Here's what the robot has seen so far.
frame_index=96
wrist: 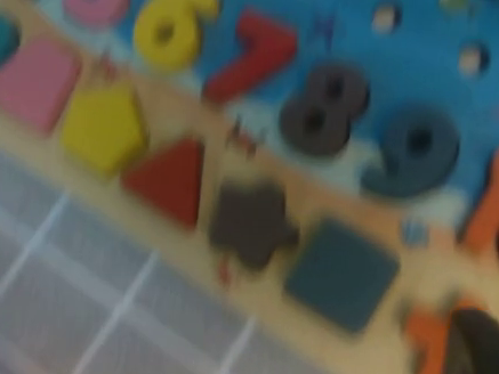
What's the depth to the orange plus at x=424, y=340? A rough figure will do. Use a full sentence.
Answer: Looking through the camera, the orange plus at x=424, y=340 is about 246mm away.
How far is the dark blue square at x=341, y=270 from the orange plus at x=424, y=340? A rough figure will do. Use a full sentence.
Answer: The real-world distance between the dark blue square at x=341, y=270 and the orange plus at x=424, y=340 is approximately 39mm.
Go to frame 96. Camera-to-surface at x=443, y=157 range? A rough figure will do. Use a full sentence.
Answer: The z-distance from the camera to the surface at x=443, y=157 is 271mm.
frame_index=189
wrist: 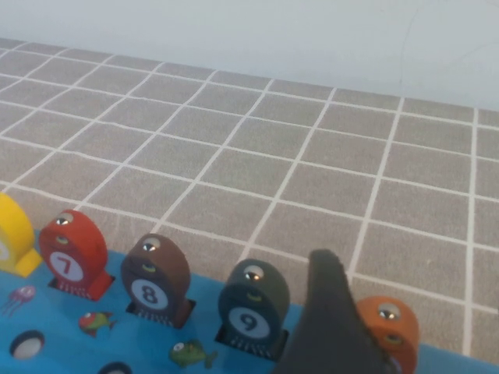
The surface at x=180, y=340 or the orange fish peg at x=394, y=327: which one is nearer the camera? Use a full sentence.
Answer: In this photo, of the surface at x=180, y=340 and the orange fish peg at x=394, y=327, the one closer to the camera is the orange fish peg at x=394, y=327.
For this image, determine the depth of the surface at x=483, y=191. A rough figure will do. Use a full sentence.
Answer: In camera coordinates, the surface at x=483, y=191 has a depth of 258mm.
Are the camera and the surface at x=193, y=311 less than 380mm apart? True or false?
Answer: True.
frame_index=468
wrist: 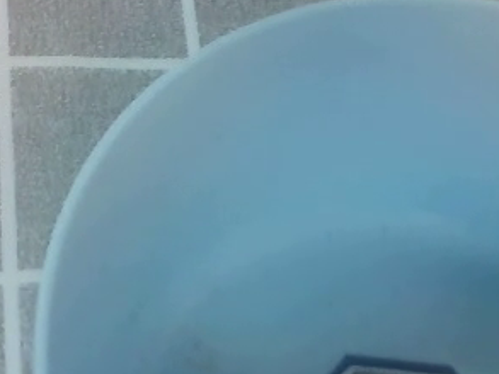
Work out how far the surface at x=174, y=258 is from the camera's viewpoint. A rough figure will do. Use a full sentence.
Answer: Looking through the camera, the surface at x=174, y=258 is about 174mm away.
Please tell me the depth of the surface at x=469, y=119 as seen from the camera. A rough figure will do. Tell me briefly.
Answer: The camera is separated from the surface at x=469, y=119 by 179mm.
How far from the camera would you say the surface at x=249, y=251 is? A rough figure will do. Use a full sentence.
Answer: Seen from the camera, the surface at x=249, y=251 lies at a depth of 185mm.
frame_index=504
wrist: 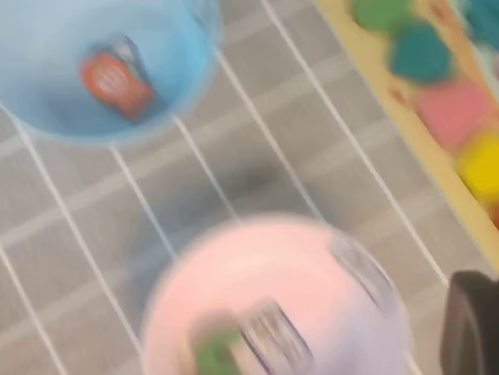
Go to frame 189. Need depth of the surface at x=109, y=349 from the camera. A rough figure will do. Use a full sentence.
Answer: The z-distance from the camera to the surface at x=109, y=349 is 179mm.
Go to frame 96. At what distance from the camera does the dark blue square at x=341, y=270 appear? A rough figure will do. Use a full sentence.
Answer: The dark blue square at x=341, y=270 is at a depth of 263mm.
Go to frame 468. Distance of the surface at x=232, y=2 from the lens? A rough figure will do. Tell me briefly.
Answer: The depth of the surface at x=232, y=2 is 218mm.
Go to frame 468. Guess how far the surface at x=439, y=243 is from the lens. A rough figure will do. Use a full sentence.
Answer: In camera coordinates, the surface at x=439, y=243 has a depth of 194mm.
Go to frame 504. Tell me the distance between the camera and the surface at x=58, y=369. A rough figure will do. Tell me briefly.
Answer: From the lens, the surface at x=58, y=369 is about 324mm away.
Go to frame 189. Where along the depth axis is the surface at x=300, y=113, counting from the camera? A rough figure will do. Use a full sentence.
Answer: Along the camera's viewing axis, the surface at x=300, y=113 is 332mm out.
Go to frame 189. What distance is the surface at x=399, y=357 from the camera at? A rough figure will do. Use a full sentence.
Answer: In camera coordinates, the surface at x=399, y=357 has a depth of 147mm.
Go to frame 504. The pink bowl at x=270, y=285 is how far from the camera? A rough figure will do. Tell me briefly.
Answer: The pink bowl at x=270, y=285 is at a depth of 339mm.
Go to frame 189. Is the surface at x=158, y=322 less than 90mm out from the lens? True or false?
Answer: False.
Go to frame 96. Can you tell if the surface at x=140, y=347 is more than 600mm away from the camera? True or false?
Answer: False.
